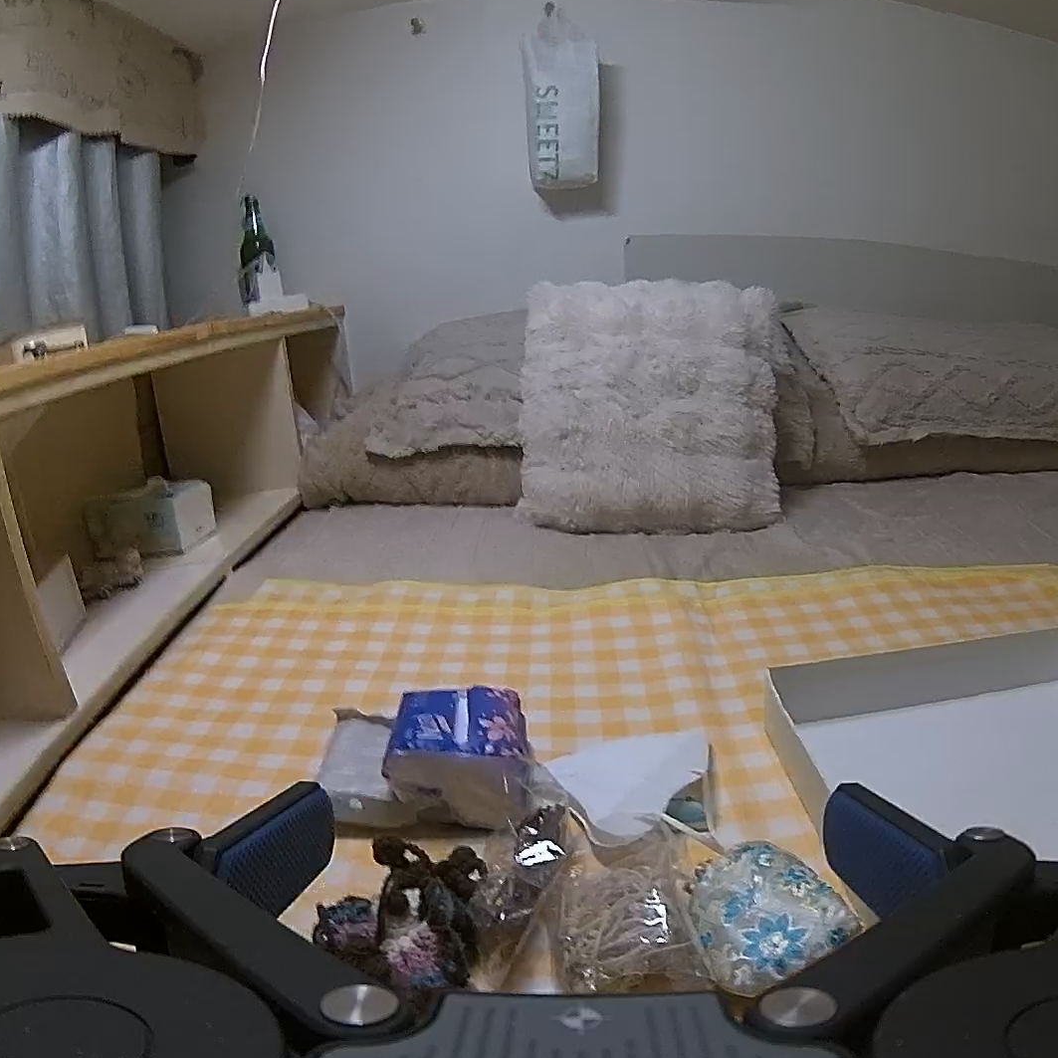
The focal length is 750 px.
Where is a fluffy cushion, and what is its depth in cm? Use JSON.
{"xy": [650, 416], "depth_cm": 94.2}
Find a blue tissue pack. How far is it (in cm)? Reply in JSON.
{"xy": [456, 737], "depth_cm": 43.2}
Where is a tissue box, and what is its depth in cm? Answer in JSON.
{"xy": [167, 511], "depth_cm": 83.8}
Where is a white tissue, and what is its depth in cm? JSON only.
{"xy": [636, 769], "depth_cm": 48.3}
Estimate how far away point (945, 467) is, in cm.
110.9
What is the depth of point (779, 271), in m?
1.321
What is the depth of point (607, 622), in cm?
72.7
